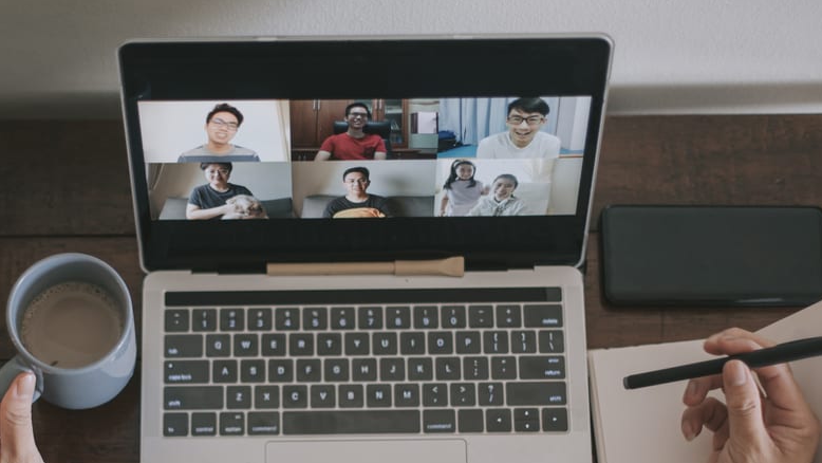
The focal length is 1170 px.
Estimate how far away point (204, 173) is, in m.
0.750
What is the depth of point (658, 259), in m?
0.818
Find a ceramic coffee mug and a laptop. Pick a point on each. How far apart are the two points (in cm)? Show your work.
Ceramic coffee mug: pixel (67, 334), depth: about 76.4 cm
Laptop: pixel (365, 302), depth: about 79.0 cm
Offset in the image plane: about 19.6 cm
Depth offset = 79.0 - 76.4 = 2.6 cm
Straight-line distance = sqrt(offset in the image plane^2 + depth offset^2) = sqrt(19.6^2 + 2.6^2) = 19.8 cm
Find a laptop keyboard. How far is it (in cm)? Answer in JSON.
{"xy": [365, 363], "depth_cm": 78.0}
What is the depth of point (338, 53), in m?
0.701
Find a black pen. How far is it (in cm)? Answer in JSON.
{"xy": [745, 357], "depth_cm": 74.3}
